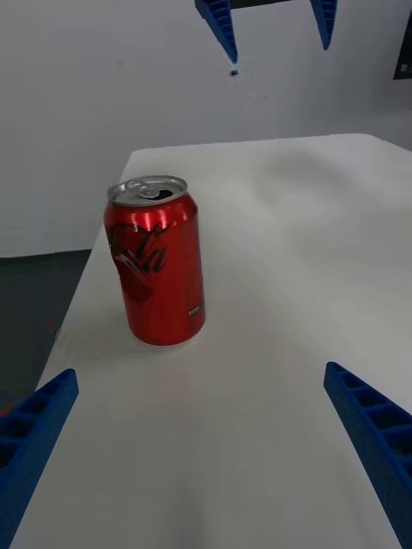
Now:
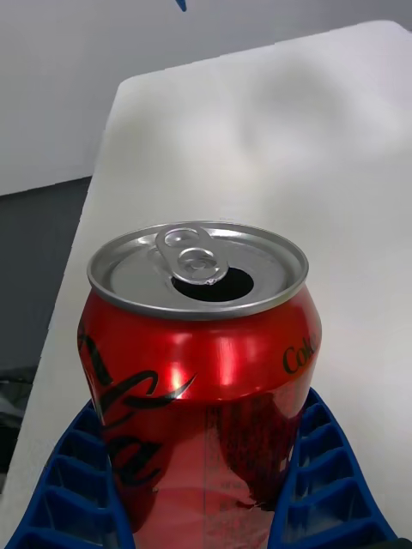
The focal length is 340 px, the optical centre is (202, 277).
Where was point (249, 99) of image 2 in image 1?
[259, 168]
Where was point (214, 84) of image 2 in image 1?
[223, 156]
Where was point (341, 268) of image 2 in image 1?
[388, 292]
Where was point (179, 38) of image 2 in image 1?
[176, 137]
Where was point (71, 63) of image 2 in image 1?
[74, 145]
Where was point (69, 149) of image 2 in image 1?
[54, 221]
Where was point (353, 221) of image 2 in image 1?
[386, 257]
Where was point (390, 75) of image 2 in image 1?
[382, 163]
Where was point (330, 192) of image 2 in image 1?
[355, 234]
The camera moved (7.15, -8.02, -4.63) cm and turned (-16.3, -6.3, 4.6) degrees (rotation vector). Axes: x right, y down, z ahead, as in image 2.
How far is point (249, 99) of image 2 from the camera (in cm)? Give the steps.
In image 1: (259, 168)
Lens distortion: small
With the camera's turn undone = (259, 168) rotated by (16.3, 6.3, -4.6) degrees = (296, 35)
Disparity in y = 35 − 99 = -64 px
Pixels from centre = 35 − 277 = -242 px
Depth = (focal length × move down − pixels from centre × move ahead) ÷ disparity = (340 × (-8.02) − (-242) × (-4.63)) ÷ (-64) = (-2726.8 − 1120.46) ÷ (-64) = -3847.26 ÷ (-64) = 60.1 cm
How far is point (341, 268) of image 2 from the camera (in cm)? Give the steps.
In image 1: (388, 292)
Lens distortion: small
With the camera's turn undone = (388, 292) rotated by (16.3, 6.3, -4.6) degrees = (445, 173)
Disparity in x = 445 − 341 = 104 px
Pixels from centre = 445 − 202 = 243 px
Depth = (focal length × move right − pixels from centre × move ahead) ÷ disparity = (340 × 7.15 − 243 × (-4.63)) ÷ 104 = (2431 − (-1125.09)) ÷ 104 = 3556.09 ÷ 104 = 34.2 cm
